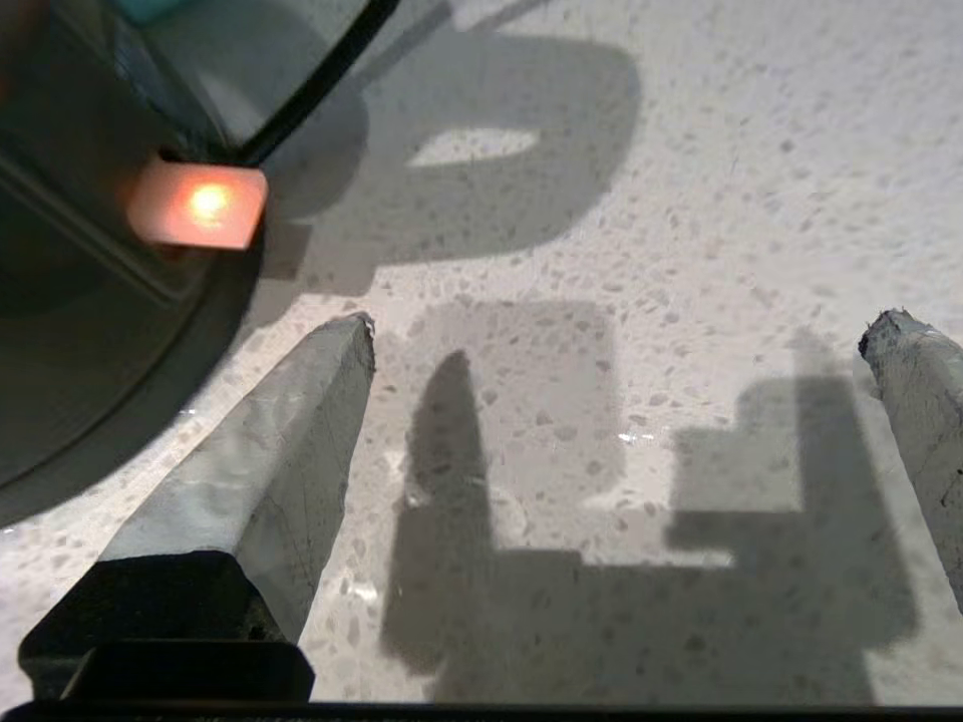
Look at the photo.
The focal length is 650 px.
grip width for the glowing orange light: 1.7 centimeters
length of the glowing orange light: 2.6 centimeters
